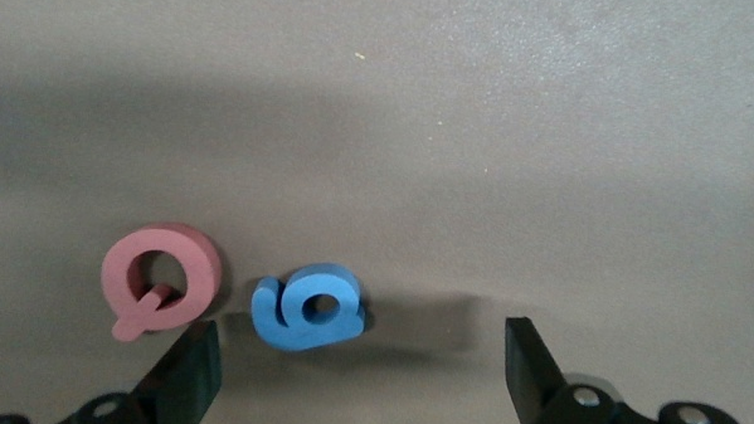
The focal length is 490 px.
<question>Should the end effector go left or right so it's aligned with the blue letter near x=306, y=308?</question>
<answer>Going by the photo, left.</answer>
